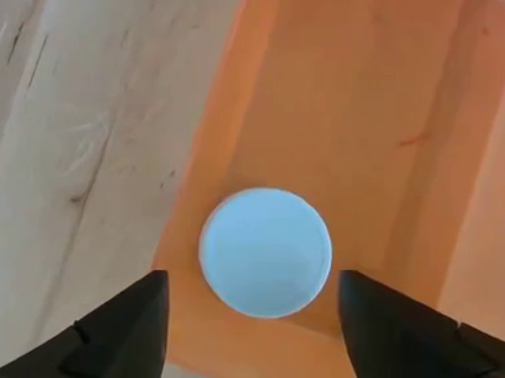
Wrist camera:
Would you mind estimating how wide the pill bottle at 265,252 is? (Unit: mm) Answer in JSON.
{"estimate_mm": 37}

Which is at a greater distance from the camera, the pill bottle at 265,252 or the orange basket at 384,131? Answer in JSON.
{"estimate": "orange basket"}

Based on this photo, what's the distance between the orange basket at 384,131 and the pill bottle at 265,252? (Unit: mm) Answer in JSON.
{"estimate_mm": 106}

